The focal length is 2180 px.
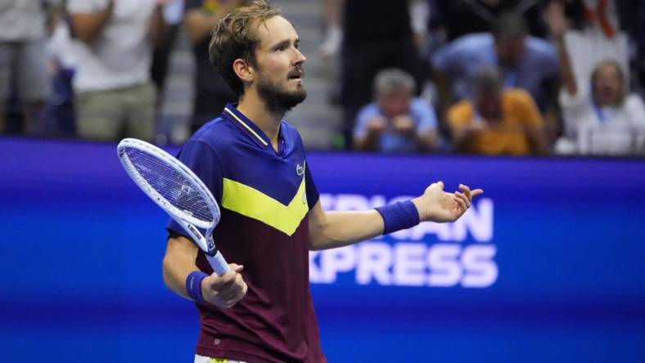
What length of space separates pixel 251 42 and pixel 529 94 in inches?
293

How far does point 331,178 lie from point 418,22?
4.86 meters

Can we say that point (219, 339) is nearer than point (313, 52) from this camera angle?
Yes

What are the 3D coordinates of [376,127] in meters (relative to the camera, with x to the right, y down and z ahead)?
(0.34, -0.35, 14.02)

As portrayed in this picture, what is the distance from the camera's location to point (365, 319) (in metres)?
13.3

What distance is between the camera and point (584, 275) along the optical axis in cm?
1344

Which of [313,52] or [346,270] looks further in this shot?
[313,52]

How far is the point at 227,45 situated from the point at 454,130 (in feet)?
19.1

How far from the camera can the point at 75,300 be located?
42.8ft

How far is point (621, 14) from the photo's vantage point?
1697cm

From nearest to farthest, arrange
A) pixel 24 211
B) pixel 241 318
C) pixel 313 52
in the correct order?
pixel 241 318
pixel 24 211
pixel 313 52

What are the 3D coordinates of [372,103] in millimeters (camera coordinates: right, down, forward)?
(330, -522, 14539)

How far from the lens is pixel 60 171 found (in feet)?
42.6

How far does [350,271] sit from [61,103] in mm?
2398

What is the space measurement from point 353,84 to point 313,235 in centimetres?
585

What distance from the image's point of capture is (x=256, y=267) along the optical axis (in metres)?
8.02

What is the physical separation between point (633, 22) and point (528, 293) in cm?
435

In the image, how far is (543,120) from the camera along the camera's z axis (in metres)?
15.1

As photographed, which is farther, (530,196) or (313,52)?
(313,52)

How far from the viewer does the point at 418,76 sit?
15.3 metres

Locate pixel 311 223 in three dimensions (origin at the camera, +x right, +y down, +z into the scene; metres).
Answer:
(-0.05, 0.17, 9.00)

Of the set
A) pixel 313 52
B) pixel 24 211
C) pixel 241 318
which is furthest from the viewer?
pixel 313 52

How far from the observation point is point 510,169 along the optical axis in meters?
13.3
